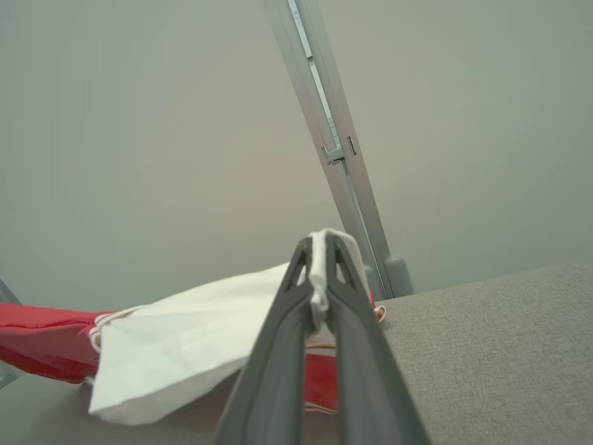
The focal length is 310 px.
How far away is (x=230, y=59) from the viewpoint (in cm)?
51.7

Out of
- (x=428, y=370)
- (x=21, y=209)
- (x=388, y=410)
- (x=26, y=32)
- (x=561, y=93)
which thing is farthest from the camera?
(x=21, y=209)

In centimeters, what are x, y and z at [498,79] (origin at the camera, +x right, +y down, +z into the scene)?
(32.3, -22.9, 46.3)

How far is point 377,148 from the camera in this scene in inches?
21.35

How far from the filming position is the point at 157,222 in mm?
677

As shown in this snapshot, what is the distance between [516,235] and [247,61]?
1.932ft

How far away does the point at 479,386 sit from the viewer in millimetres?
205

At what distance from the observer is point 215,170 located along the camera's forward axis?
1.982 feet

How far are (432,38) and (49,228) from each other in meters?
0.908

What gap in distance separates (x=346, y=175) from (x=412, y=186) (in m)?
0.125

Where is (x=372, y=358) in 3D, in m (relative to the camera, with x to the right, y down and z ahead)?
(0.015, 0.028, 0.061)

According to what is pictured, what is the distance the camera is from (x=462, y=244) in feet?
1.929

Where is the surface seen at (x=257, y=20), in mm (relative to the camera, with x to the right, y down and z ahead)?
(-63, -327, 486)

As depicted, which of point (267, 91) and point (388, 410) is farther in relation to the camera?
point (267, 91)

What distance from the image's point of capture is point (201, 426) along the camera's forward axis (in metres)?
0.261

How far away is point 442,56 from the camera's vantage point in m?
0.465

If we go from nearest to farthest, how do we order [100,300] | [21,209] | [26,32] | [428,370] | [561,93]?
[428,370] < [561,93] < [26,32] < [21,209] < [100,300]

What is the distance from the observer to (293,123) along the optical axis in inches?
21.41

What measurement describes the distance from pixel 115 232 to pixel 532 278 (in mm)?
776

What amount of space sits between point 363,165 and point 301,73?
0.193 metres

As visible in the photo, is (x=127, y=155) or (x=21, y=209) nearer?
(x=127, y=155)

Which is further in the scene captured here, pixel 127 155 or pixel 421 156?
pixel 127 155

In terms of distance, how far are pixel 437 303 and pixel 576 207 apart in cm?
43.4
